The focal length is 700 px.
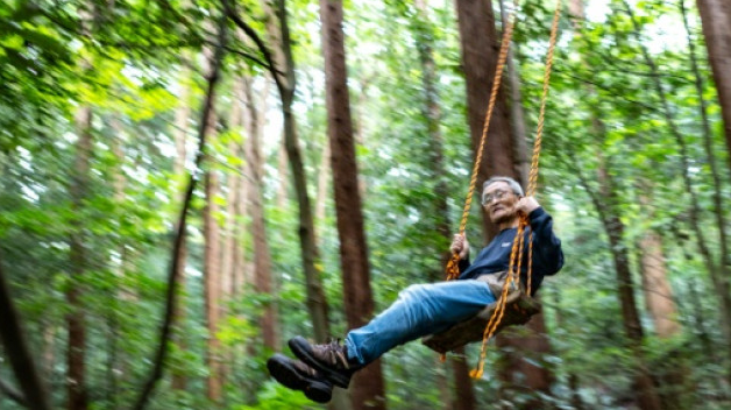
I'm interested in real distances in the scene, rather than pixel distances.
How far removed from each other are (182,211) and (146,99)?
444 cm

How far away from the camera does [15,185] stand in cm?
668

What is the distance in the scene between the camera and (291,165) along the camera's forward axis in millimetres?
3500

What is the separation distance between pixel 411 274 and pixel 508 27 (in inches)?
193

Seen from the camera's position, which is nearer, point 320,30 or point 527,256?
point 527,256

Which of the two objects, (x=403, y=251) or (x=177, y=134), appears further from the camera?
(x=177, y=134)

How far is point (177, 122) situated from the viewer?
1551cm

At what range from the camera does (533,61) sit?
7.65m

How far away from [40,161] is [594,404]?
24.3 ft

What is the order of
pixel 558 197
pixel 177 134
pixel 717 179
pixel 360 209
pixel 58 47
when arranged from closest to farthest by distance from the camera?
pixel 58 47 → pixel 717 179 → pixel 360 209 → pixel 558 197 → pixel 177 134

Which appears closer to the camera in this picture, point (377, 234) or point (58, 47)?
point (58, 47)

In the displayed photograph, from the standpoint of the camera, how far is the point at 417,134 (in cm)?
926

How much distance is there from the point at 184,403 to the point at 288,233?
7.55 m

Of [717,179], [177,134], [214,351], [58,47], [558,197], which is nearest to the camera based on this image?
[58,47]

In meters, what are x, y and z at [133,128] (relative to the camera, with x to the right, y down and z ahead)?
(-4.72, -1.55, 14.91)

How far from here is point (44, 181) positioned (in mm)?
6977

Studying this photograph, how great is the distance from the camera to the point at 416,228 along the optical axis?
331 inches

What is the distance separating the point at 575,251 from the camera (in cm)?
1117

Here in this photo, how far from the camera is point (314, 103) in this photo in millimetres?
15956

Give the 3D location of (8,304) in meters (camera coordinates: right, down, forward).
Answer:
(-0.71, 0.20, 1.48)

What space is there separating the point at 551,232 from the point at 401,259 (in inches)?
223

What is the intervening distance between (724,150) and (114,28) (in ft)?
22.7

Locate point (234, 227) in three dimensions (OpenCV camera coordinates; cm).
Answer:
(-287, 51, 1588)
